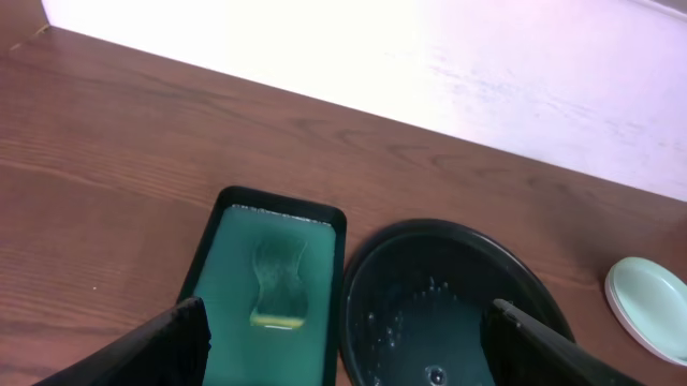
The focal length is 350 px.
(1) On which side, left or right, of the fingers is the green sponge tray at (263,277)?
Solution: Aligning the TCP with the green sponge tray at (263,277) requires a shift to the left.
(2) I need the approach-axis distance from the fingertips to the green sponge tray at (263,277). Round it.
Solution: For the fingertips to be even with the green sponge tray at (263,277), the arm must advance 0.29 metres.
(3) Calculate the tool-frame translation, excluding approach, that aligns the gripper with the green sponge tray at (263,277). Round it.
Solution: The sideways and vertical offset from the gripper's axis to the green sponge tray at (263,277) is 0.11 metres left and 0.23 metres down.
